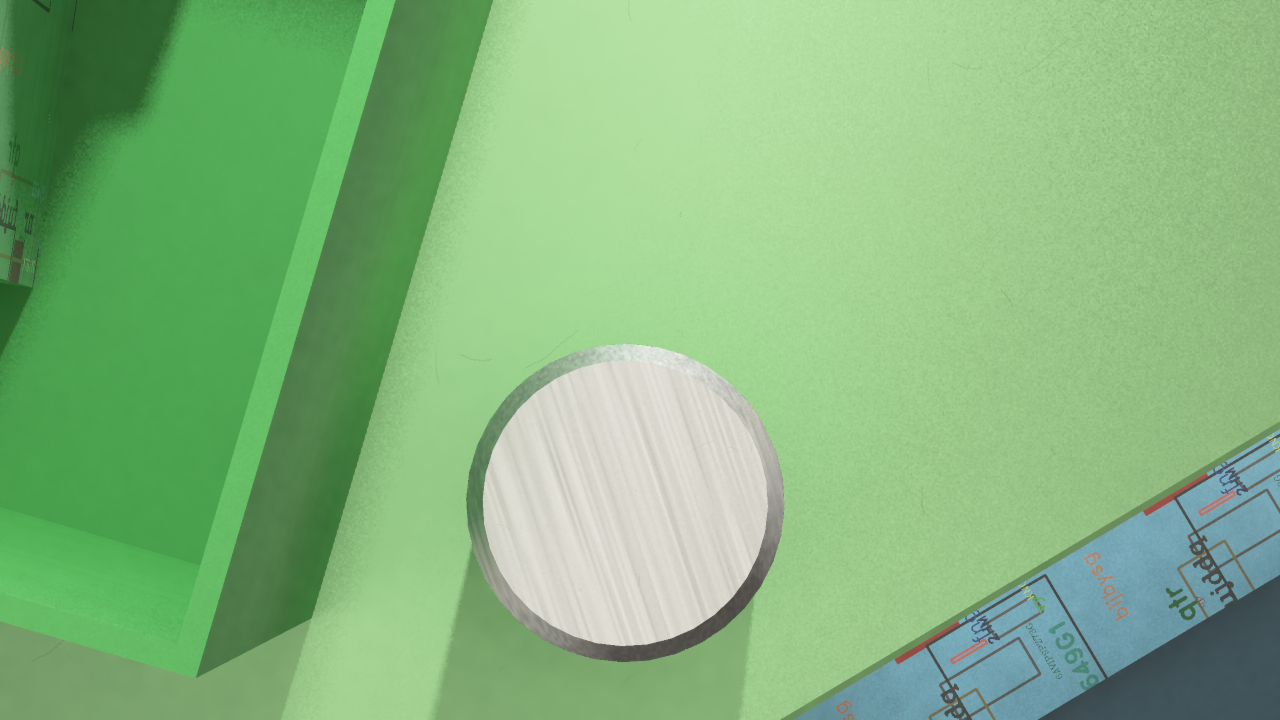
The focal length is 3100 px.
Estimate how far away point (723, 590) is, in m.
0.717
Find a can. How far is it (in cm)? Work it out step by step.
Location: (625, 503)
Endpoints: (483, 432), (767, 573)
Span in the image = sqrt((767 - 483)**2 + (573 - 432)**2) = 317 px
True span ~ 7.4 cm
Distance from the camera = focal length * true span / span in the image = 3100 * 7.4 / 317 = 72.4 cm
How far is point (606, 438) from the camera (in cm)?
71.8
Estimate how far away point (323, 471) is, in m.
0.742
